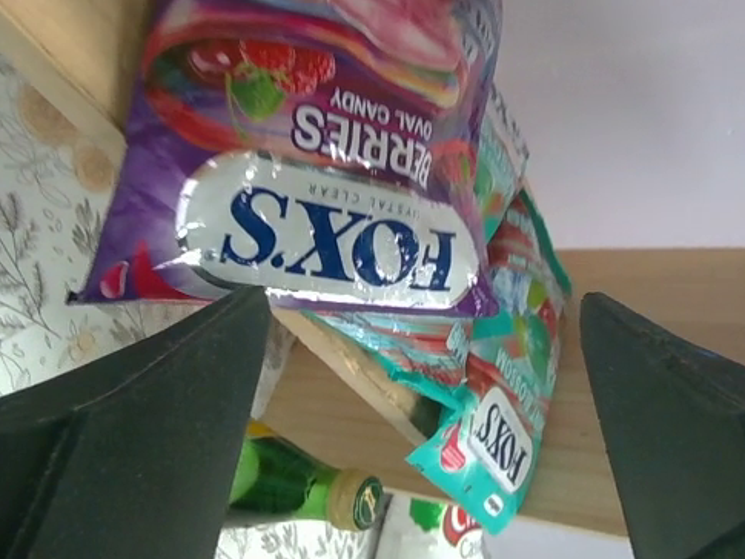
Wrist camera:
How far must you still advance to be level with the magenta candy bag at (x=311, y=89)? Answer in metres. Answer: about 0.048 m
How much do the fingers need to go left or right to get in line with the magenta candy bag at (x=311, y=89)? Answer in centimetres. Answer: left 2.9 cm
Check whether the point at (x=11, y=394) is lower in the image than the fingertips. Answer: yes
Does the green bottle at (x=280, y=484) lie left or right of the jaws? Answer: left
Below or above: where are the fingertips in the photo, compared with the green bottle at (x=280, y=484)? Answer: above
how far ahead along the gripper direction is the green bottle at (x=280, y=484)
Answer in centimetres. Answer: about 1.4 cm
